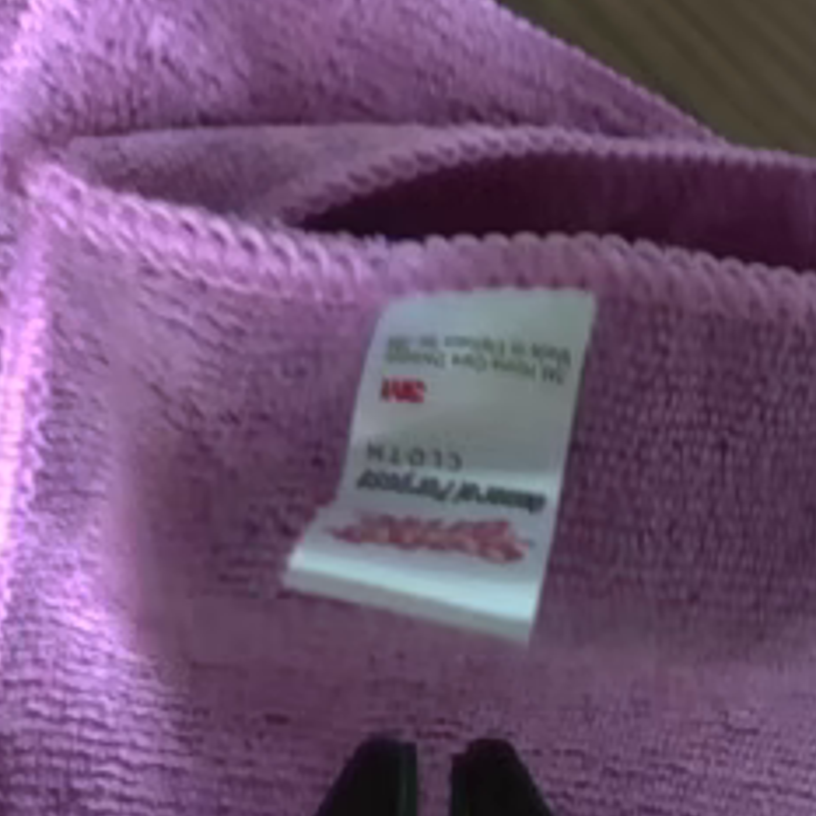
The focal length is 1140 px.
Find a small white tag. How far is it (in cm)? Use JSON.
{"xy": [436, 527], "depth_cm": 10.3}
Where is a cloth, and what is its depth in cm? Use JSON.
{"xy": [78, 243], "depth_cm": 9.7}
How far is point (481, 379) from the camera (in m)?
0.101
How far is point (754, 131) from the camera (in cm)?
25.4
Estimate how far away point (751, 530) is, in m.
0.113
